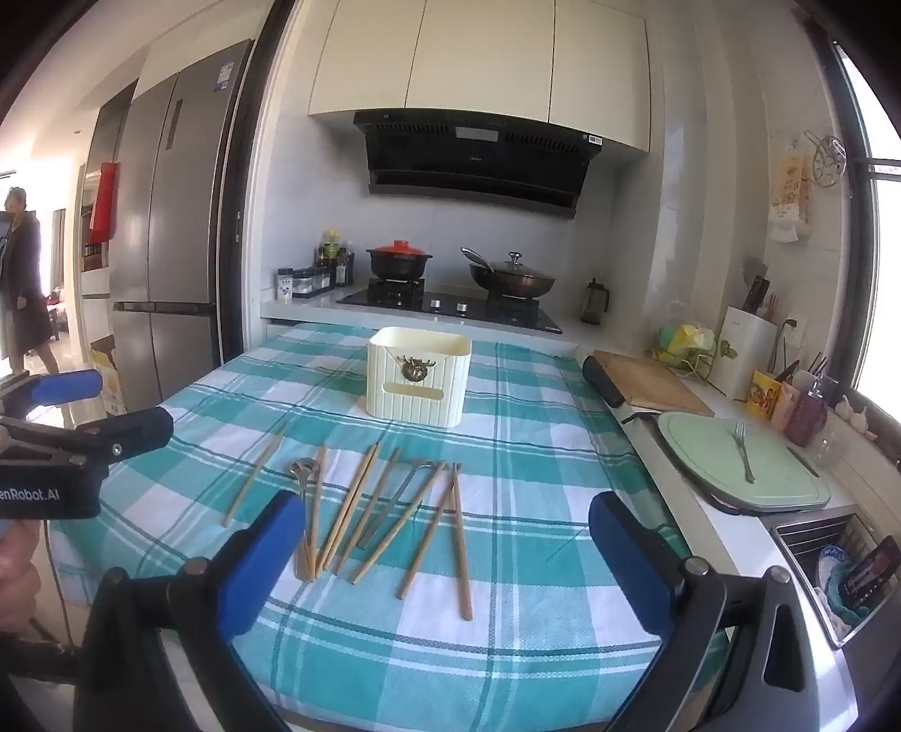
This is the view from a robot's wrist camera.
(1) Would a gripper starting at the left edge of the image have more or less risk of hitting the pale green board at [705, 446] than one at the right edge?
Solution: Less
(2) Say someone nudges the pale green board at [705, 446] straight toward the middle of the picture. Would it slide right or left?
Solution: Left
